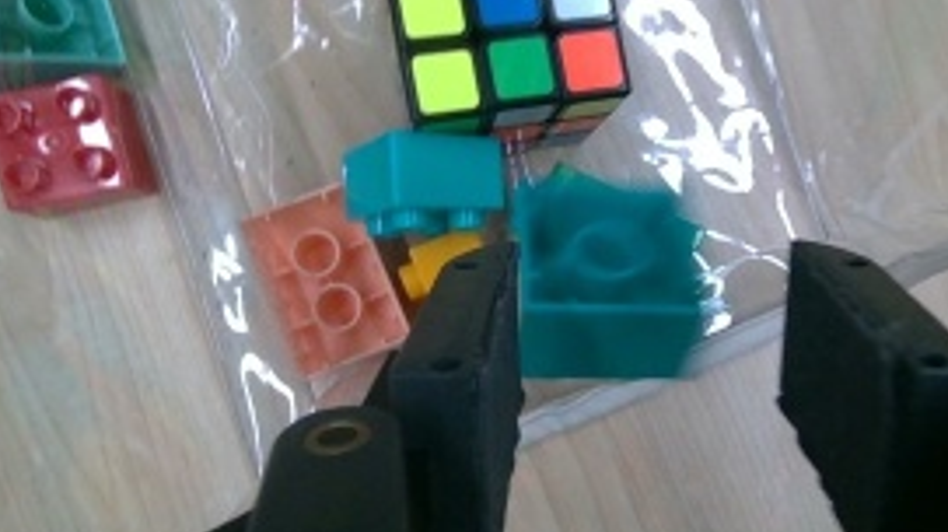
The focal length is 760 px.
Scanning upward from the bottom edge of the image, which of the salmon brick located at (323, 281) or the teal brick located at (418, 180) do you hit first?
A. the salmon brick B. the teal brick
A. the salmon brick
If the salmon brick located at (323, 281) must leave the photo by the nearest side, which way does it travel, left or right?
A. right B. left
B. left
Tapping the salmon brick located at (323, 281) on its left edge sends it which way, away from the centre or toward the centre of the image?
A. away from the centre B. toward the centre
B. toward the centre
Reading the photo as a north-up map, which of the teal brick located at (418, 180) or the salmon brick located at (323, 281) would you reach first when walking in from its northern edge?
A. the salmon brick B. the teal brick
B. the teal brick
